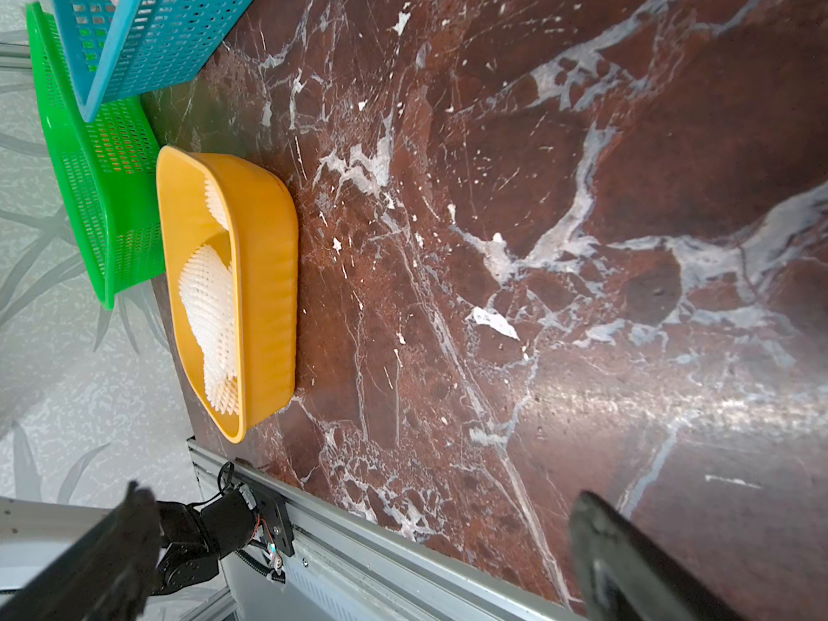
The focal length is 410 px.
How far must you still advance to be level with the yellow tray seen at (270, 284)?
a: 123 millimeters b: 227 millimeters c: 420 millimeters
b
Should you shift left or right to be lined up with the yellow tray seen at (270, 284)?
a: right b: left
b
